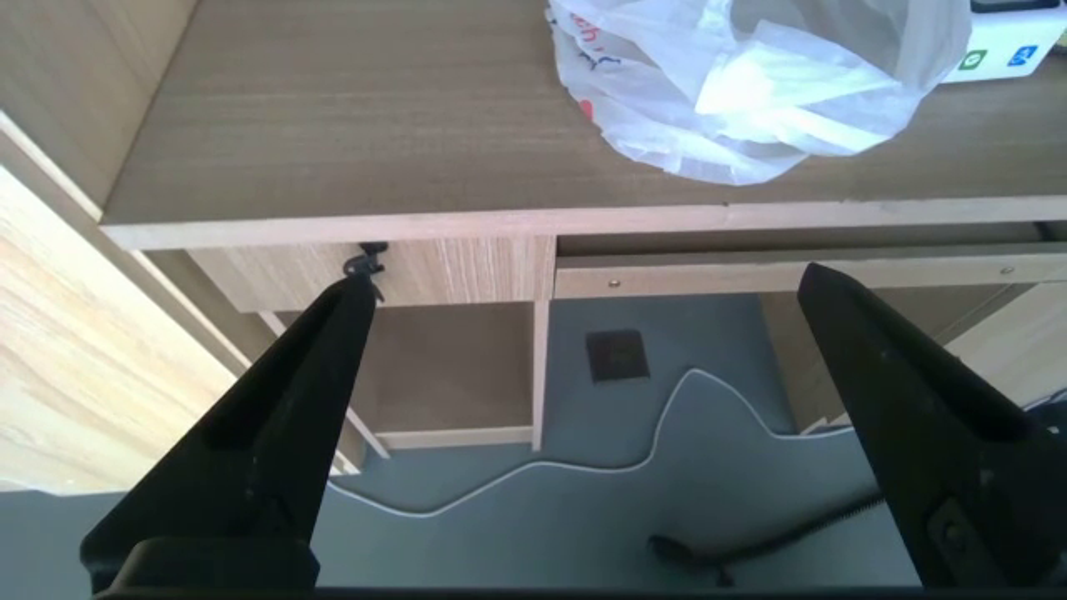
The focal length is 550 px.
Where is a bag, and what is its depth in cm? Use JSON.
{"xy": [724, 85], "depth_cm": 34.5}
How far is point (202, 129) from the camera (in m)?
0.415
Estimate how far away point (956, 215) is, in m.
0.405
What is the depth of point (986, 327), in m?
0.640
